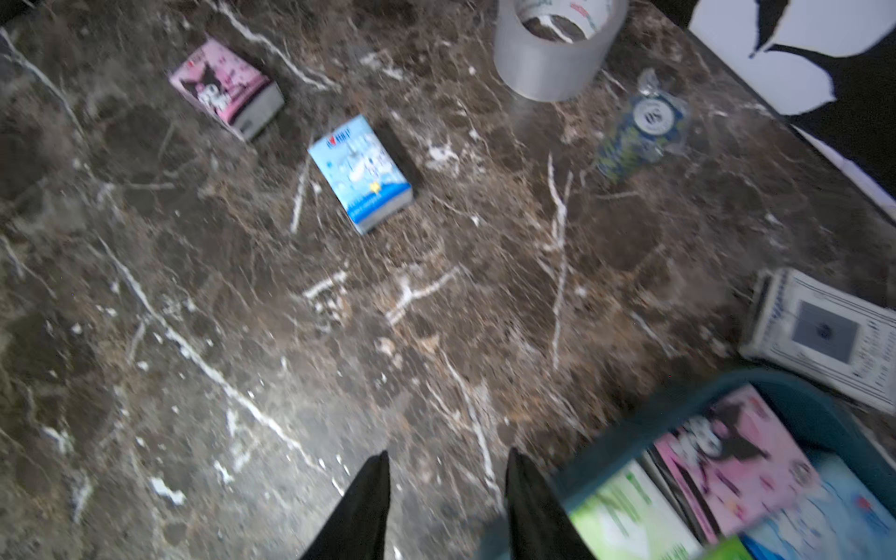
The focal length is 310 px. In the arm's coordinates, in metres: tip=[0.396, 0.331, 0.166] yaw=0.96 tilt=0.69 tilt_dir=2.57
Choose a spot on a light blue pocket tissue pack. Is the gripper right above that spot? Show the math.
Light blue pocket tissue pack: pixel (368, 183)
Spot straight below the gripper: (451, 404)
Offset right in the picture ≈ -0.064 m
Offset up in the picture ≈ 0.156 m
Picture right, in the arm's axes = (cos(yaw), sin(yaw)) = (cos(0.96), sin(0.96)) = (0.574, 0.819)
Picture up, in the arm's axes = (-sin(yaw), cos(yaw)) = (-0.819, 0.574)
Move = offset right * picture right + offset up * picture up = -0.064 * (0.574, 0.819) + 0.156 * (-0.819, 0.574) = (-0.164, 0.037) m
New position = tip + move = (0.396, 0.331) + (-0.164, 0.037) = (0.232, 0.368) m
Distance to move = sqrt((-0.164)^2 + 0.037^2) = 0.168 m
Lined up (within 0.02 m)? 0.168 >= 0.02, so no
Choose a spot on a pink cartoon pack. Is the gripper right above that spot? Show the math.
Pink cartoon pack: pixel (222, 84)
Spot straight below the gripper: (451, 404)
Offset right in the picture ≈ -0.193 m
Offset up in the picture ≈ 0.241 m
Picture right, in the arm's axes = (cos(yaw), sin(yaw)) = (cos(0.96), sin(0.96)) = (0.574, 0.819)
Picture up, in the arm's axes = (-sin(yaw), cos(yaw)) = (-0.819, 0.574)
Move = offset right * picture right + offset up * picture up = -0.193 * (0.574, 0.819) + 0.241 * (-0.819, 0.574) = (-0.308, -0.020) m
New position = tip + move = (0.396, 0.331) + (-0.308, -0.020) = (0.088, 0.311) m
Distance to move = sqrt((-0.308)^2 + (-0.020)^2) = 0.309 m
Lined up (within 0.02 m)? 0.309 >= 0.02, so no
